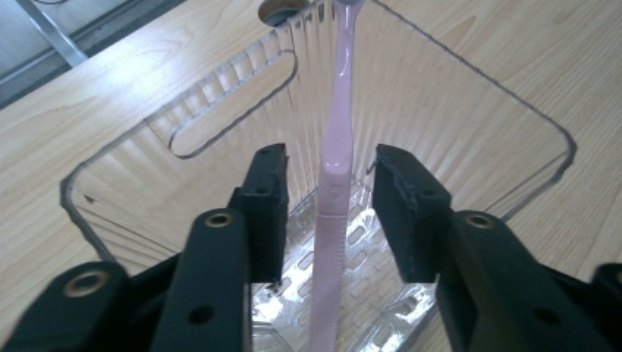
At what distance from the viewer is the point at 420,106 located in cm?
12.2

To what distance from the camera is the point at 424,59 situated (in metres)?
0.106

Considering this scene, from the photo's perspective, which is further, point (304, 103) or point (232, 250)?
point (304, 103)

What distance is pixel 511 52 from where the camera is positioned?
0.248 meters

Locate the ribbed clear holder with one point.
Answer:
(454, 110)

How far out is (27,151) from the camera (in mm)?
228

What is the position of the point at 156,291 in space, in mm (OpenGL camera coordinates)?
(-33, -25, -68)

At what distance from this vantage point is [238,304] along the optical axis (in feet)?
0.171

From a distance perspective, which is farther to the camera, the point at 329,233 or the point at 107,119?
the point at 107,119

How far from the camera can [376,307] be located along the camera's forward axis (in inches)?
6.55

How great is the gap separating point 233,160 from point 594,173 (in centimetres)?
21.8

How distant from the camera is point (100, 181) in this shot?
85 millimetres

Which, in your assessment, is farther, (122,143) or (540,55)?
(540,55)

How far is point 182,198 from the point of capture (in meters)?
0.117

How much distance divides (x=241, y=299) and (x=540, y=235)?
0.191m

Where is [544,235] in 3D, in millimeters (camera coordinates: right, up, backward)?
(133, -34, -180)

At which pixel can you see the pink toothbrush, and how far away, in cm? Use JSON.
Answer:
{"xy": [333, 198], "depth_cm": 10.8}

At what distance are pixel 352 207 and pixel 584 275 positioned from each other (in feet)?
0.419

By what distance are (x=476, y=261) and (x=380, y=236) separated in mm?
123
